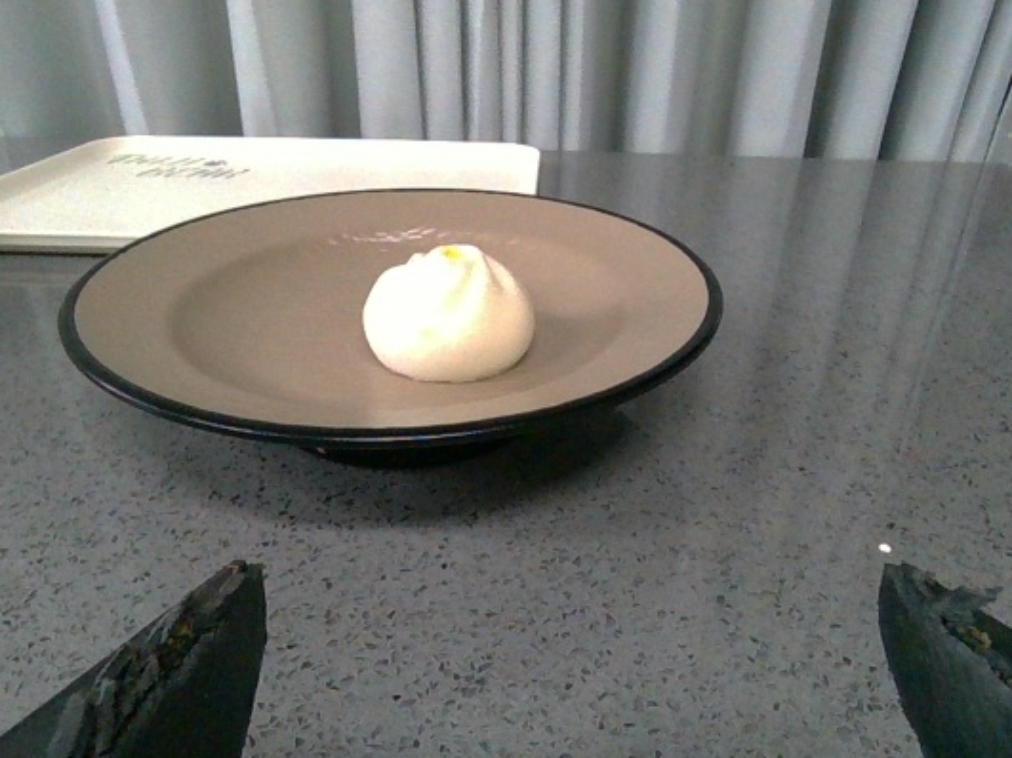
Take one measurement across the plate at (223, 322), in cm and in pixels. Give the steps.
Physical span ≈ 19.8 cm
Opposite edges: (60, 328), (717, 328)
Apparent span = 717 - 60 = 657 px
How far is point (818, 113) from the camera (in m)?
0.679
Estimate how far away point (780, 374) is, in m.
0.313
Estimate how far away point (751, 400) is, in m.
0.293
